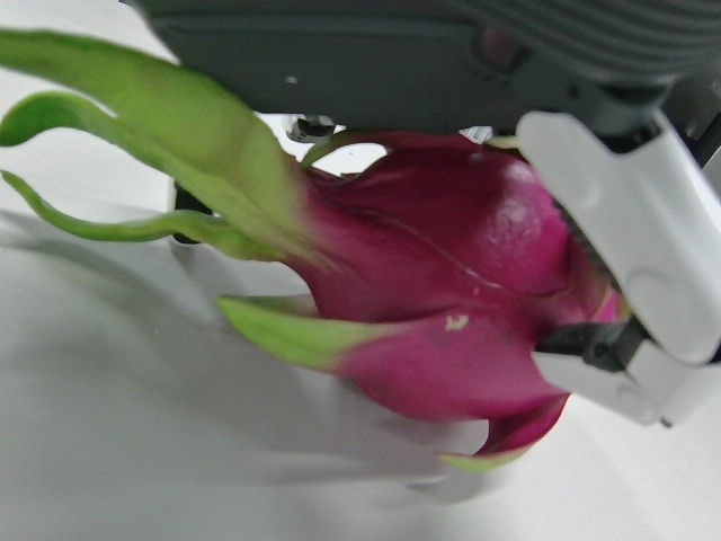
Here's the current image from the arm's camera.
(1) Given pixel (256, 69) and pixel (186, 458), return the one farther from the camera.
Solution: pixel (186, 458)
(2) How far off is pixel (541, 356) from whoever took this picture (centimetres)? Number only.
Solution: 12.9
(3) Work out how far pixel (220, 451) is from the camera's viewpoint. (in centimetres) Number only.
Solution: 14.5
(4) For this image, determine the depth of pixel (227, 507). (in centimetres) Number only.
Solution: 13.3
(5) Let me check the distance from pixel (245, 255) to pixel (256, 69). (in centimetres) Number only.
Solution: 8.0
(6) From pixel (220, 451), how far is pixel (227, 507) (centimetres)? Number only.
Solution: 1.7
